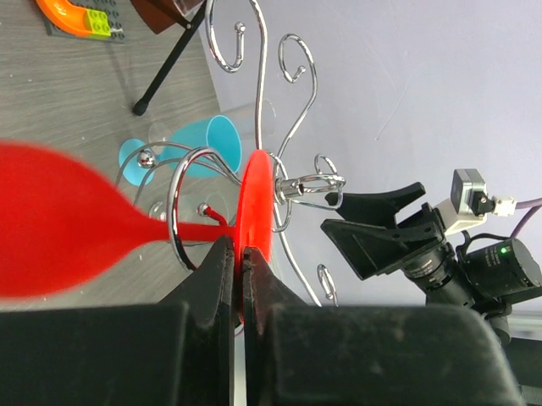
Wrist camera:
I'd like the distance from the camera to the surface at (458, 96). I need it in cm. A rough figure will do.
67 cm
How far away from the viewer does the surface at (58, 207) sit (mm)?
159 mm
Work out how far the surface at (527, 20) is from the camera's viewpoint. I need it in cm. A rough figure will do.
60 cm
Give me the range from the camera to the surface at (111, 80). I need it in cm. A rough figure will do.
53 cm
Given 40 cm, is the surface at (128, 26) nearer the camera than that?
No
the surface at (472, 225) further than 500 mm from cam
No
